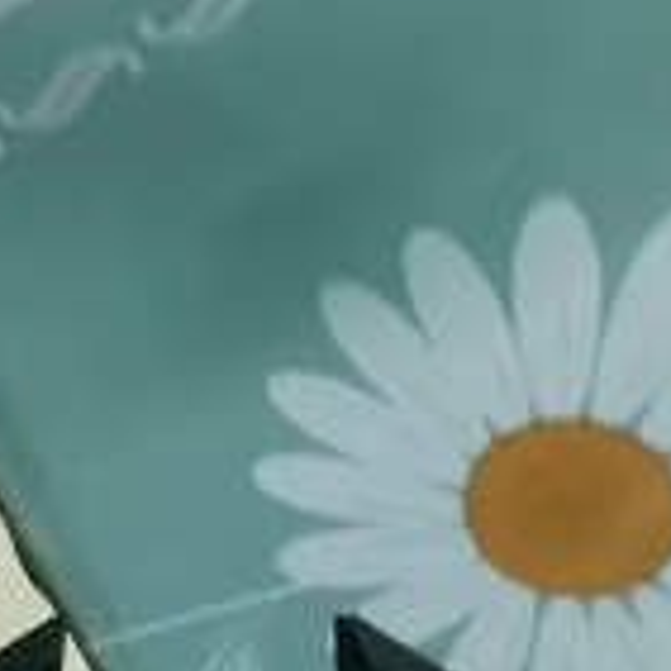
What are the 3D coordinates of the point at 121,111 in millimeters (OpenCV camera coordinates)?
(-40, -42, 205)

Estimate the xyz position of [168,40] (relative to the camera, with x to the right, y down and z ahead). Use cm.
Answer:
(-3.0, -5.3, 20.0)

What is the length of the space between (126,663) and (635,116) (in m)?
0.16

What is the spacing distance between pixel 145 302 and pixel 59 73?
46 millimetres

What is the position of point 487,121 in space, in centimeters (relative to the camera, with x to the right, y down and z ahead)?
(2.5, -3.5, 18.8)

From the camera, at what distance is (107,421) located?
22.7 centimetres

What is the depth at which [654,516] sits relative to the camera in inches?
7.80

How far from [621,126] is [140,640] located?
149mm

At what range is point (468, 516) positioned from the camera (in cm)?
20.8

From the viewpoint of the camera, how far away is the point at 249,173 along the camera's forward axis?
7.93 inches

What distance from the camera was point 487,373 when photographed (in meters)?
0.20

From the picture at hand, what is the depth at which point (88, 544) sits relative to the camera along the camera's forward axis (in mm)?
239

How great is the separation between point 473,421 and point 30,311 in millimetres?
94

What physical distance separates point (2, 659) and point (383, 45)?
118 millimetres

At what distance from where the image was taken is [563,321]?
0.634 ft

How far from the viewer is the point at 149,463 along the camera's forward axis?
0.743 ft

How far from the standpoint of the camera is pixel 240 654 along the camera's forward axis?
9.27 inches

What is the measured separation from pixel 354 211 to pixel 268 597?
0.276 feet
